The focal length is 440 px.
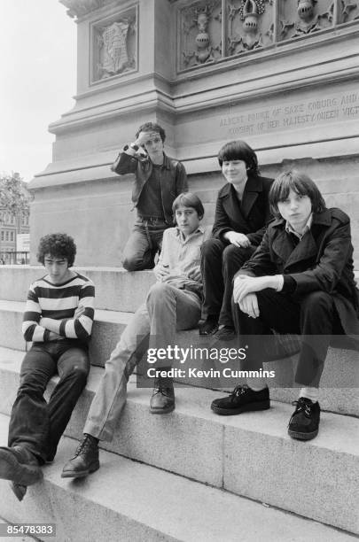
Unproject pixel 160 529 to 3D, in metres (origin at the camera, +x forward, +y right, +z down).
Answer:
(2.14, -0.09, 1.25)

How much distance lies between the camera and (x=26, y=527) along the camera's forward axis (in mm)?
2758

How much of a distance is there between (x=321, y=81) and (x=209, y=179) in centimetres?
163

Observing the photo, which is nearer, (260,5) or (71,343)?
(71,343)

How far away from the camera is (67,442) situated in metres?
3.17

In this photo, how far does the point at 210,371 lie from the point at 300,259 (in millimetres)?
1078

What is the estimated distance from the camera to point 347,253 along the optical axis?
2430 mm

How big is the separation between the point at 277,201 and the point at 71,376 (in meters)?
1.80

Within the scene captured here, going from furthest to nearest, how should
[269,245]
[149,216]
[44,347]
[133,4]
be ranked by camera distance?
[133,4]
[149,216]
[44,347]
[269,245]

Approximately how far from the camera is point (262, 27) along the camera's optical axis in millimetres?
5523

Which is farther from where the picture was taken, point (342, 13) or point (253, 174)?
point (342, 13)

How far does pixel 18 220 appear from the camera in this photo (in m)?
69.5

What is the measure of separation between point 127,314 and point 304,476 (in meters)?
2.43

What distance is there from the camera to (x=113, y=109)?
6164 millimetres

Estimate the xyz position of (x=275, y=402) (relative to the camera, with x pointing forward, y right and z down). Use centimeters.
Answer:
(278, 60, 83)

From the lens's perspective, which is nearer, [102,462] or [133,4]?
[102,462]

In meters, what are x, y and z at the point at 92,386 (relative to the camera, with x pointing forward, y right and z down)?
(3.22, -0.63, 0.84)

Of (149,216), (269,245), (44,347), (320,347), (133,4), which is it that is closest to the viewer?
(320,347)

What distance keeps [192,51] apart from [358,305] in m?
4.93

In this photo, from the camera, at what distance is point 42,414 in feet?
9.49

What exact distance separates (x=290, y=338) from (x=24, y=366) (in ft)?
6.33

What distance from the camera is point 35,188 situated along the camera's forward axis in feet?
22.1

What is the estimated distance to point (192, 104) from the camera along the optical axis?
231 inches
